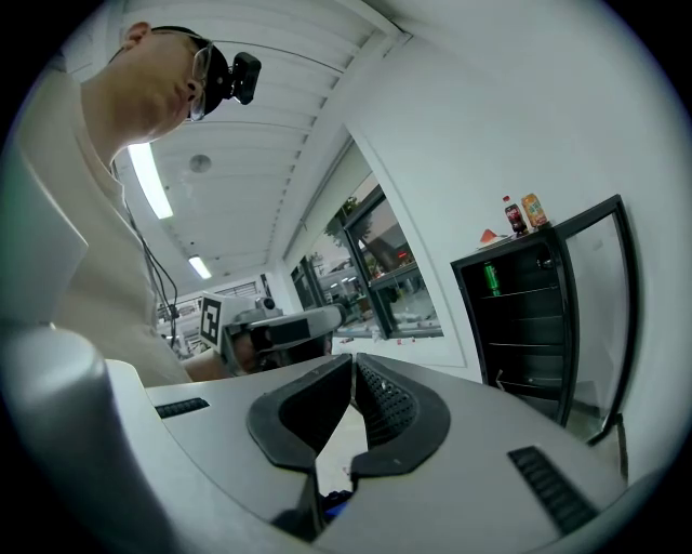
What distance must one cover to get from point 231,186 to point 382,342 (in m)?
2.839

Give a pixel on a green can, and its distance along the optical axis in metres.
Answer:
[492, 279], 0.558 metres

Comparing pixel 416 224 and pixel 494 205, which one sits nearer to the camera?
pixel 494 205

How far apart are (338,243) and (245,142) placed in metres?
1.684

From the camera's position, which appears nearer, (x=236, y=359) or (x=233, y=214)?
(x=236, y=359)

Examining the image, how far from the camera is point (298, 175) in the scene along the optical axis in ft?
6.659

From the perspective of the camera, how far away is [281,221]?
9.668 feet

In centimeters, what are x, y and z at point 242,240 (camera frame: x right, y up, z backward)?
(-232.7, 76.5, -302.3)

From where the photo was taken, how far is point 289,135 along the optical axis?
1.465 meters

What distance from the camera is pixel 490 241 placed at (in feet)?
1.975

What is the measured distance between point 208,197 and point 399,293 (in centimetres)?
279.1

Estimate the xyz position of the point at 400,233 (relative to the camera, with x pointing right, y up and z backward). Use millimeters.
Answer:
(461, 426, -1524)

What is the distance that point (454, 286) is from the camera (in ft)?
3.019

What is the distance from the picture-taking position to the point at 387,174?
42.77 inches

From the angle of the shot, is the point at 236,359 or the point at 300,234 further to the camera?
the point at 300,234

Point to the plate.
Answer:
(495, 240)

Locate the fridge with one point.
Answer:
(535, 313)

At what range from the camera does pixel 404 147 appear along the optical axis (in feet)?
3.010

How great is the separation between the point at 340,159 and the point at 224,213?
197.1 cm

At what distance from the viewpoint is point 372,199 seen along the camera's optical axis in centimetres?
158.6
